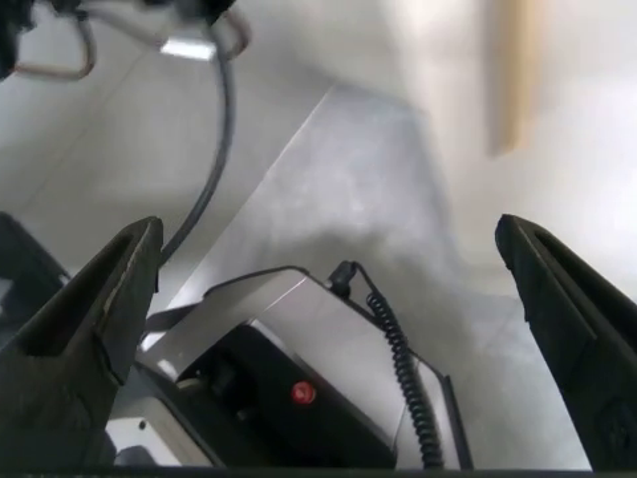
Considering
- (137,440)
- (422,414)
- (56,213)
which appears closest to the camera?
(137,440)

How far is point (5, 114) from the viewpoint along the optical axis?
1.760ft

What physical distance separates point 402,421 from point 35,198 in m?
0.596

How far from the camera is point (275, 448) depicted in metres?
0.534

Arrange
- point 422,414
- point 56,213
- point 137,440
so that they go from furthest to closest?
point 56,213
point 422,414
point 137,440

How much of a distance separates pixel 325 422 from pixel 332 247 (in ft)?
1.290

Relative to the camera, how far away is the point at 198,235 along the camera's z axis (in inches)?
36.35

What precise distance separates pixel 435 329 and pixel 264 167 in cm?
48.3

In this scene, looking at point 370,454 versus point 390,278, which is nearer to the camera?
point 370,454

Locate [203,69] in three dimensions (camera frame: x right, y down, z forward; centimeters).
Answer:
(-18.8, -27.9, 70.6)

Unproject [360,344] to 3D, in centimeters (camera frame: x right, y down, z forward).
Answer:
(5.3, 13.2, 54.7)

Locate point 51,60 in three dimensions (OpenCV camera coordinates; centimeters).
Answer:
(-34.1, -22.8, 53.7)

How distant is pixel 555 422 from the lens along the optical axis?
64.3cm

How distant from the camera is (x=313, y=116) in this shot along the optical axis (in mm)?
953

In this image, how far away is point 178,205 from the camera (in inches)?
32.74

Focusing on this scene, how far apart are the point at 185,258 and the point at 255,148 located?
0.925ft

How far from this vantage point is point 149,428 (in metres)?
0.376

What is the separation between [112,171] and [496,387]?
27.54 inches

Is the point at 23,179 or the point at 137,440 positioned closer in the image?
the point at 137,440

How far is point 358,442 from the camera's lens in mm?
505

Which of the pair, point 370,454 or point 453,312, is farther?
point 453,312

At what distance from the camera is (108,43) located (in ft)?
1.870

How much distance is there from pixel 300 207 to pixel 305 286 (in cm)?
33.7
